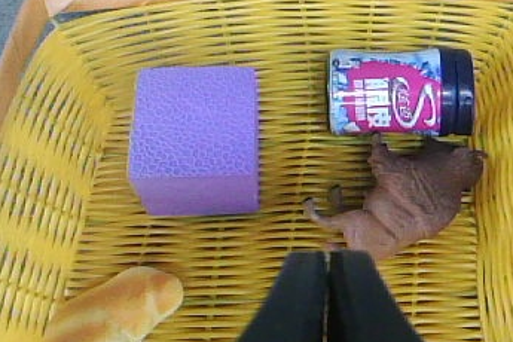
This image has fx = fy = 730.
### If this photo were printed on thin paper and held up to a light, would the brown toy animal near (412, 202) look to the left or right of the purple block near (194, 133) when seen from the back?
left

### If this photo were flipped top to bottom, would the purple block near (194, 133) appear to the right or left of the brown toy animal?
left

